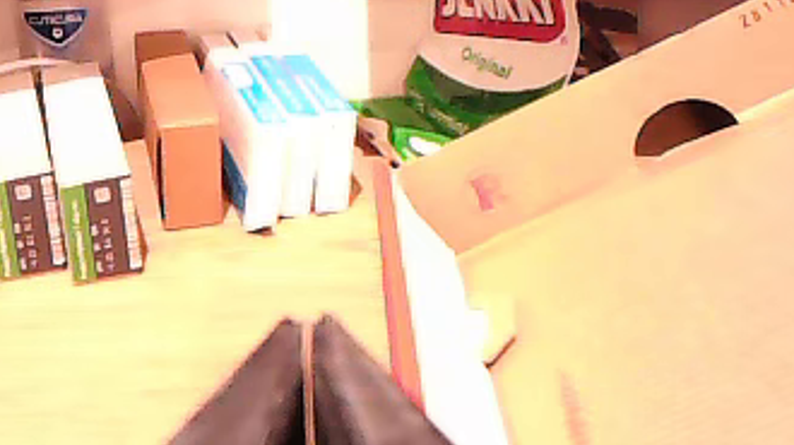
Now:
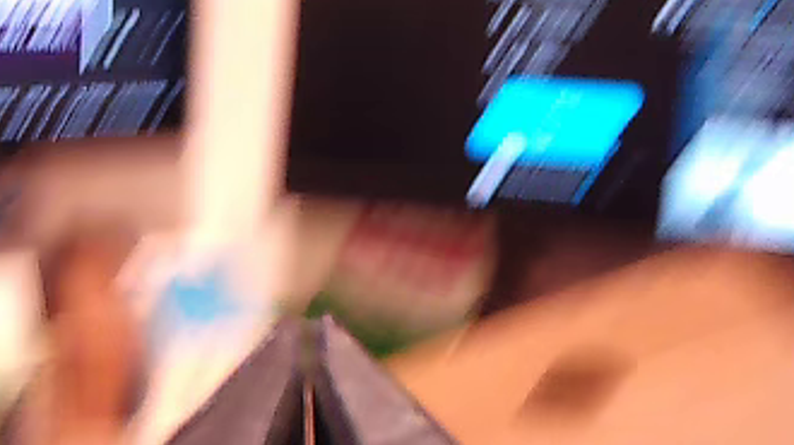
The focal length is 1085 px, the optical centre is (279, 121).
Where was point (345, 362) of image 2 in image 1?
on the gripper
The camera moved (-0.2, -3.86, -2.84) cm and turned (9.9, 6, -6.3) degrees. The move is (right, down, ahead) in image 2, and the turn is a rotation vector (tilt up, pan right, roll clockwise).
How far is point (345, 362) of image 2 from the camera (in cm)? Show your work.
Match in image 1: it moves with the camera, so can't triangulate
Depth by eye ≈ 11.6 cm
